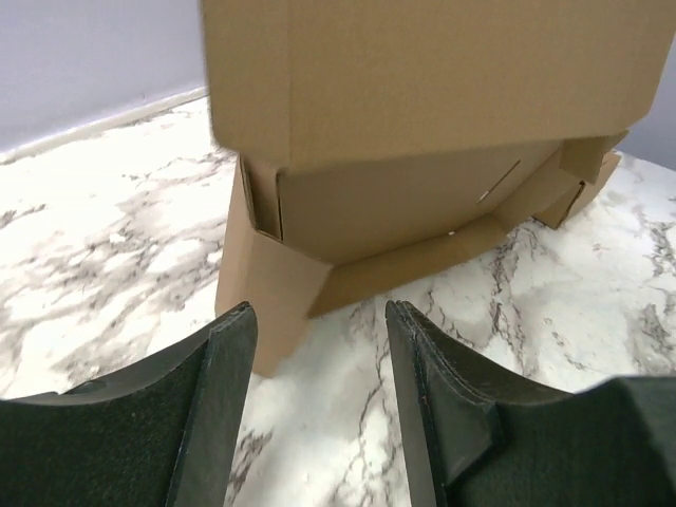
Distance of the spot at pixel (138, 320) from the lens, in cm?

About 25.0 cm from the camera.

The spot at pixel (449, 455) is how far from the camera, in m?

That's 0.072 m.

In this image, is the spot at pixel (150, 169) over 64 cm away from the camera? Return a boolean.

False

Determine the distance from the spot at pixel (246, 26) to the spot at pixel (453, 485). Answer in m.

My estimate is 0.105 m.

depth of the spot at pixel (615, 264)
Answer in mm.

Roughly 355 mm from the viewpoint.

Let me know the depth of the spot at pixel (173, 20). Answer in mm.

I'd estimate 454 mm.

